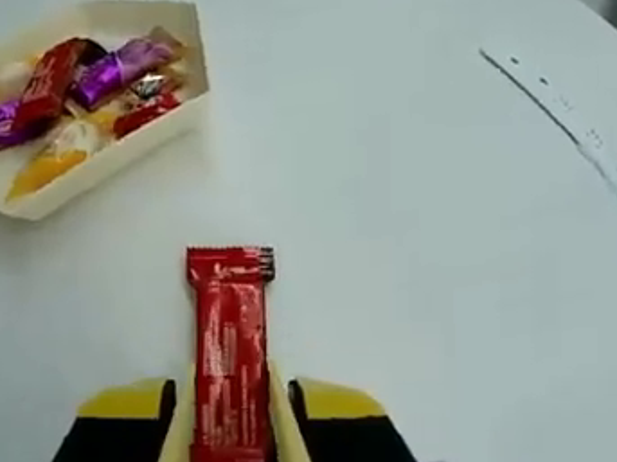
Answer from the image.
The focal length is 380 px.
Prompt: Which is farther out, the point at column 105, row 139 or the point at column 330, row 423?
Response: the point at column 105, row 139

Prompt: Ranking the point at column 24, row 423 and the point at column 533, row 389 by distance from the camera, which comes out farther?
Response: the point at column 533, row 389

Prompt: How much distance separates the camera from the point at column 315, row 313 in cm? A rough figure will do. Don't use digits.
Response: sixteen centimetres

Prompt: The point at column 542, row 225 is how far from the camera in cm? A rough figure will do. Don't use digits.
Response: twenty centimetres

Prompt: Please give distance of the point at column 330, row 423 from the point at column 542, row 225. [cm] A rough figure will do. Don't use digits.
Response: nineteen centimetres

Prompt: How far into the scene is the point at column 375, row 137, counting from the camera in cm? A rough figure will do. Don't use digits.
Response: twenty-two centimetres

